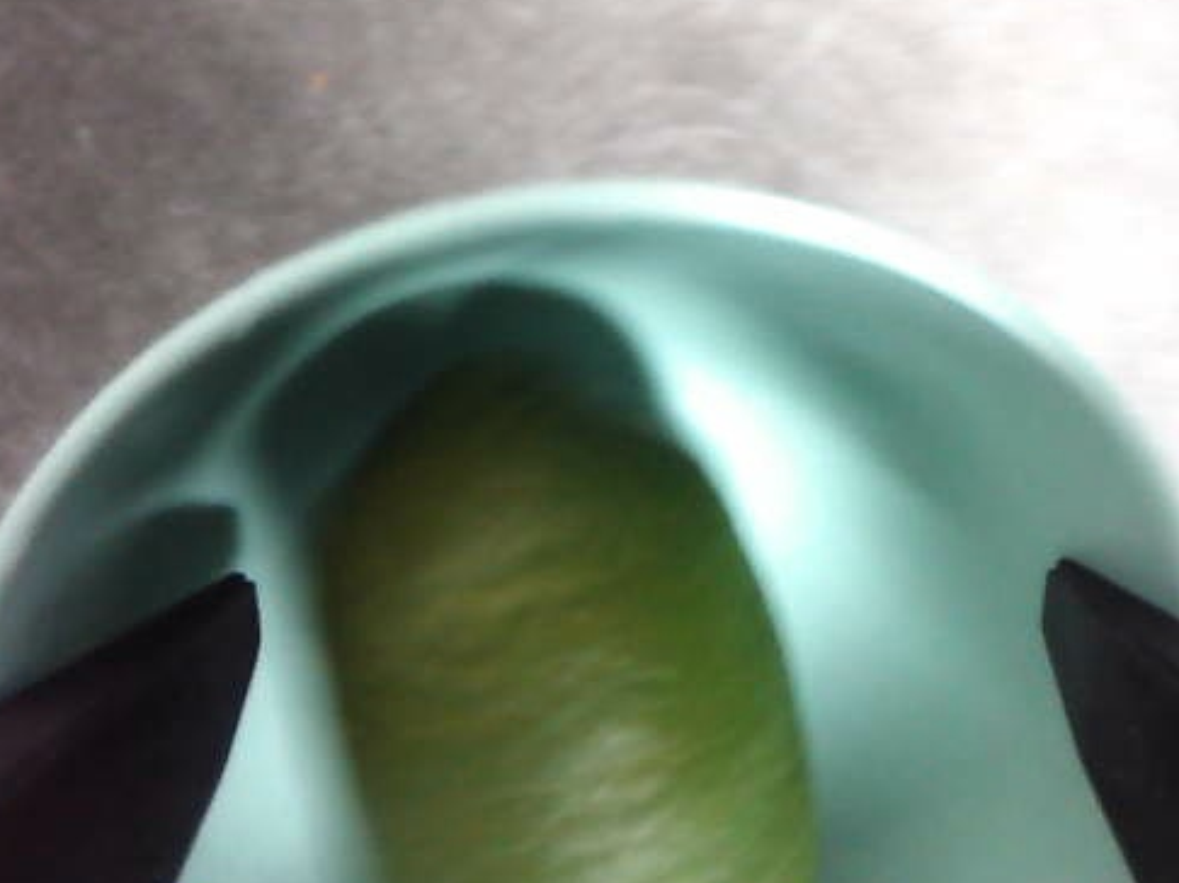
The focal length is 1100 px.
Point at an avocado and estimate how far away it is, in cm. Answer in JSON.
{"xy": [568, 699], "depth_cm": 11.0}
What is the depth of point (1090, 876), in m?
0.126
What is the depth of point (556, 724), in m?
0.110
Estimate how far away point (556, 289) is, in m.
0.143
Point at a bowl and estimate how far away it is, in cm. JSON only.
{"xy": [930, 481], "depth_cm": 14.7}
